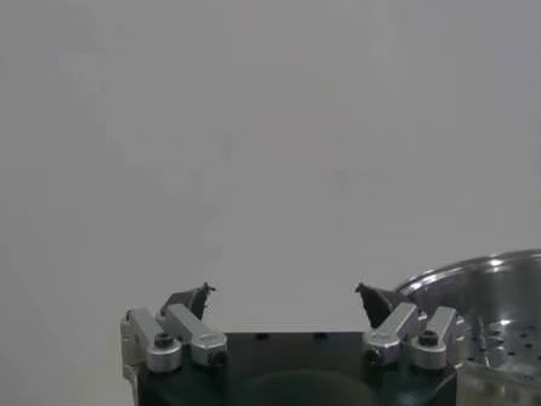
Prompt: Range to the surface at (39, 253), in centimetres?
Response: 56.2

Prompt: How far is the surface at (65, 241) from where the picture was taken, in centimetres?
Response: 56.4

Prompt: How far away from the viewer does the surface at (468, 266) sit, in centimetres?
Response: 42.7

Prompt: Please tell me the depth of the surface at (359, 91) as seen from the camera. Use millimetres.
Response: 587

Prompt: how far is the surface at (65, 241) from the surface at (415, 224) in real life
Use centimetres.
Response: 51.9

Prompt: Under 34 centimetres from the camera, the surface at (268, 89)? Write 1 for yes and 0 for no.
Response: 0

